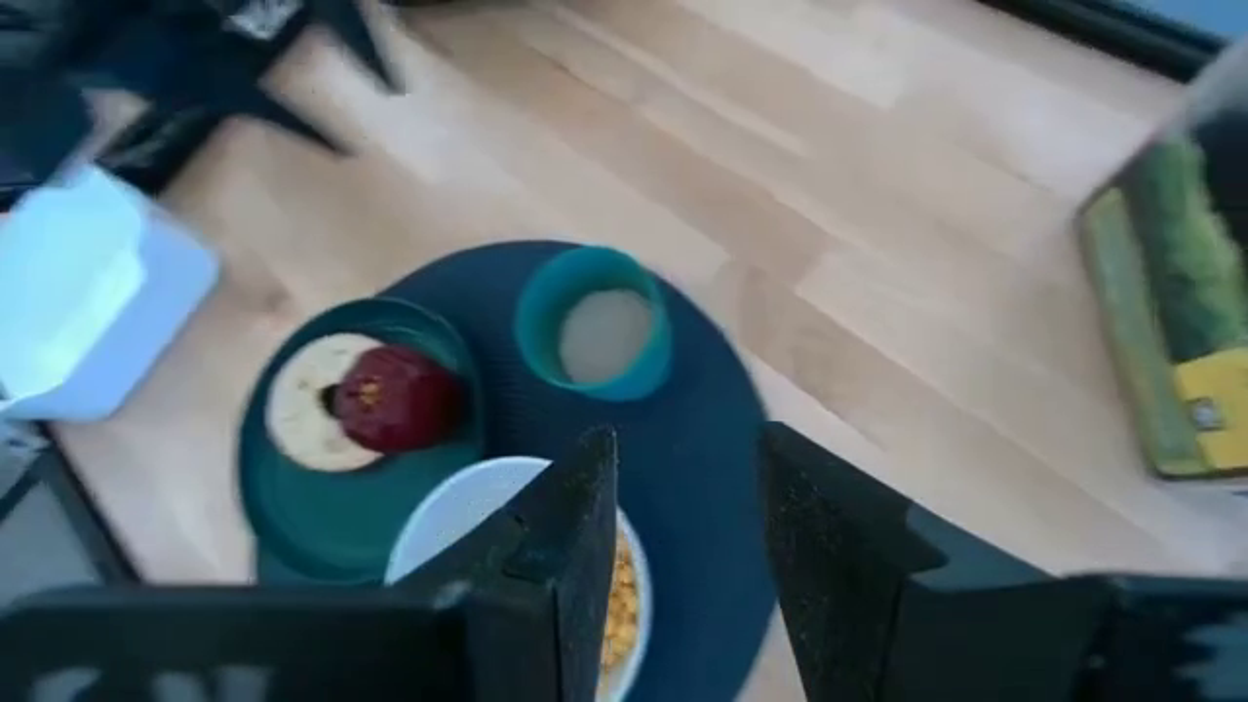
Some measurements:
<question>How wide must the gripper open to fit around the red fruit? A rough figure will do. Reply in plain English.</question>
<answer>I'd estimate 77 mm.</answer>
